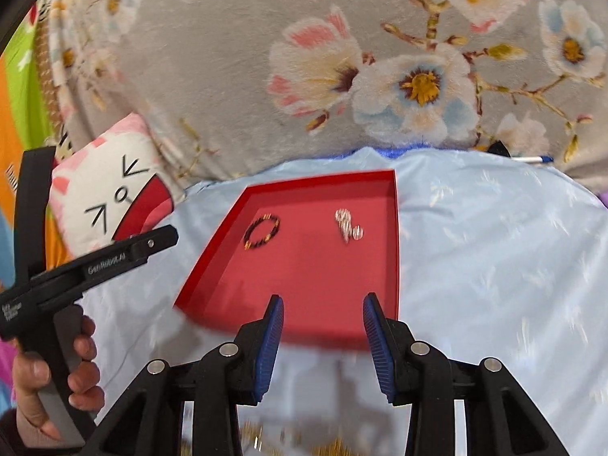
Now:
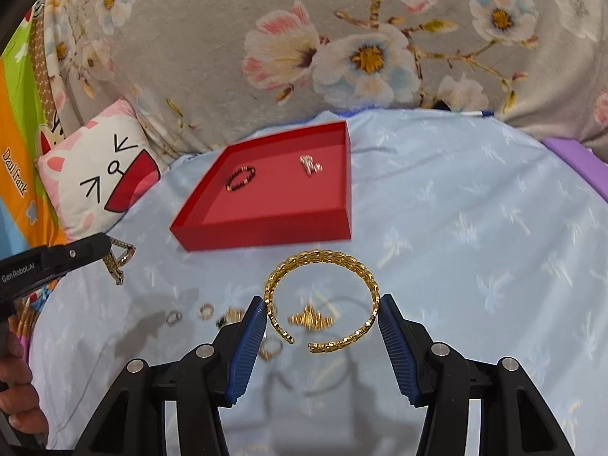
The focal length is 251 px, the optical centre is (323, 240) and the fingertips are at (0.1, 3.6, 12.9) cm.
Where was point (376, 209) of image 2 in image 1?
[427, 308]
